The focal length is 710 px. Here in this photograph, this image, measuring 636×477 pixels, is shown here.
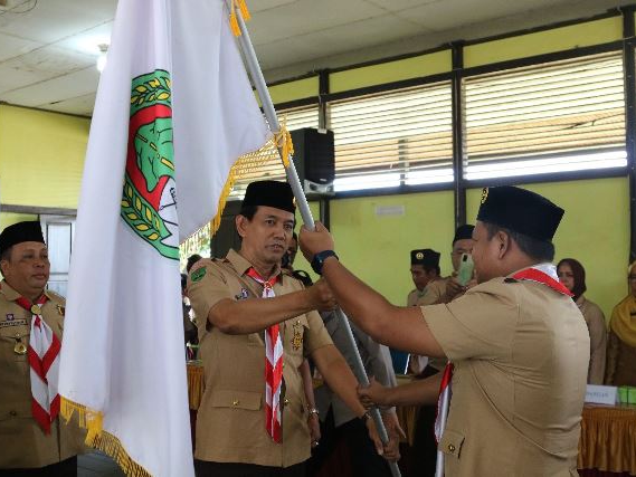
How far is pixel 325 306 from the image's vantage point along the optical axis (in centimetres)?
218

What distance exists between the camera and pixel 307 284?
3.65 metres

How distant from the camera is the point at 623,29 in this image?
19.4 feet

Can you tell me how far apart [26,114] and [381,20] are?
542cm

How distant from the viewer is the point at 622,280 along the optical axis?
5.97m

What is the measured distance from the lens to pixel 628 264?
5.92 meters

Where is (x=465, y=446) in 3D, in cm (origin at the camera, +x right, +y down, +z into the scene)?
(40, 57, 193)

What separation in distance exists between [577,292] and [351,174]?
3003mm

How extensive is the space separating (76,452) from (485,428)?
1.79 meters

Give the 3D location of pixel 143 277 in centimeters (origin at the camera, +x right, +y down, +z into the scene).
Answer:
(-39, 9, 158)

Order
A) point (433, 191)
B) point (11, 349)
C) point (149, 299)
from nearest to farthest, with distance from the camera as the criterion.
point (149, 299) → point (11, 349) → point (433, 191)

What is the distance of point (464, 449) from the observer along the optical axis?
6.35 feet

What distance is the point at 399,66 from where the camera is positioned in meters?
7.28

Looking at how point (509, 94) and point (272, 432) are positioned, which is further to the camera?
point (509, 94)

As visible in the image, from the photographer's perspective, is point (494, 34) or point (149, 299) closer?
point (149, 299)

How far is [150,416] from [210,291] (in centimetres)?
88

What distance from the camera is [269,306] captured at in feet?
7.14

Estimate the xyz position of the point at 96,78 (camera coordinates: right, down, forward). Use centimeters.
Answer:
(-260, -188, 829)

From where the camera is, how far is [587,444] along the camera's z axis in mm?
4132

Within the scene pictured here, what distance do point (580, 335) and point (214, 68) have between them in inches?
48.8

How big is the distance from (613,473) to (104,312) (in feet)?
11.9

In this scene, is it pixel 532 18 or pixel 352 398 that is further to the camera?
pixel 532 18

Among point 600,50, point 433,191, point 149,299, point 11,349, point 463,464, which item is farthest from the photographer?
point 433,191
